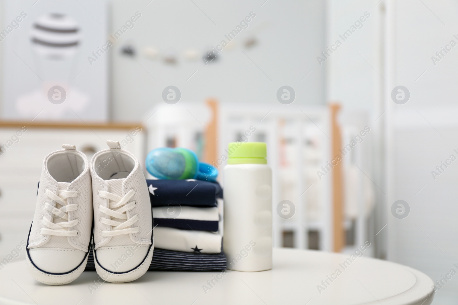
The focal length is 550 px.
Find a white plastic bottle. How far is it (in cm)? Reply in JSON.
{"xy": [248, 207], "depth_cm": 53.6}
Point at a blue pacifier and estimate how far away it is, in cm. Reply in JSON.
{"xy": [178, 164], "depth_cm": 56.9}
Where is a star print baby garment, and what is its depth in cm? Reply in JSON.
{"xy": [183, 192], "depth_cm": 54.5}
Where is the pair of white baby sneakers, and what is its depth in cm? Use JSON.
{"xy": [91, 217], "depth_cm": 49.4}
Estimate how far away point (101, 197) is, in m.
0.485
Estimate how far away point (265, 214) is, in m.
0.541
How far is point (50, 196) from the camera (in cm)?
47.6
